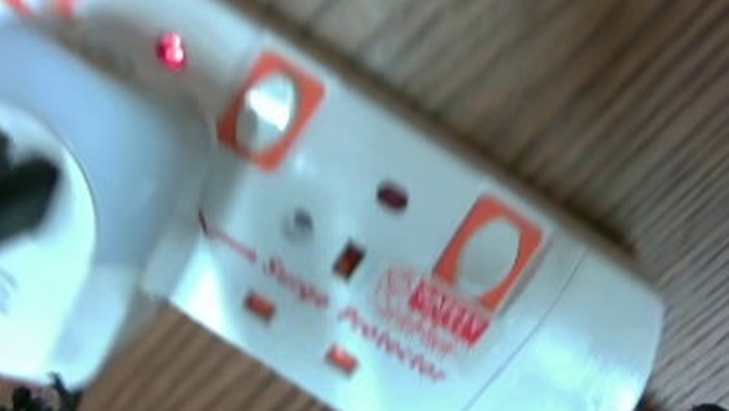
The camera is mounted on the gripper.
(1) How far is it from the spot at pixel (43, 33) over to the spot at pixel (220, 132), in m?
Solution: Approx. 0.038 metres.
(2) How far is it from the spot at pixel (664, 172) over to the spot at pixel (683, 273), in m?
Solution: Approx. 0.026 metres.
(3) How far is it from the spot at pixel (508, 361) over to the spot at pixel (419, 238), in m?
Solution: Approx. 0.033 metres.
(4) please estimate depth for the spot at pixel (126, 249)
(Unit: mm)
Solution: Approx. 110 millimetres.
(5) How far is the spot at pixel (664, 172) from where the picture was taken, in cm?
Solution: Approx. 14.1 centimetres.
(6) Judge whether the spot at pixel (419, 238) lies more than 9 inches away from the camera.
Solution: No.
